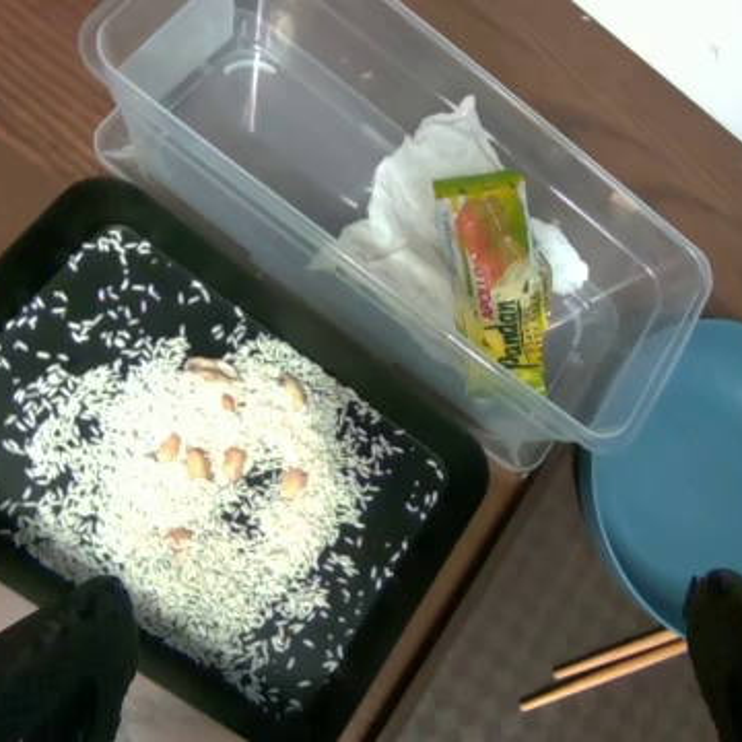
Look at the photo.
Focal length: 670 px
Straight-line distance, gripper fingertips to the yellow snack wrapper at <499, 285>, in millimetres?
320 millimetres away.

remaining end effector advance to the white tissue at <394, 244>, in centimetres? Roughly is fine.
About 33 centimetres, forward only.

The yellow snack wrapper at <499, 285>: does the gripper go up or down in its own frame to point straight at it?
Go down.

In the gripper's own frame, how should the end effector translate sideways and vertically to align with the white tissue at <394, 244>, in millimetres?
The gripper should go 8 millimetres to the left and 36 millimetres down.

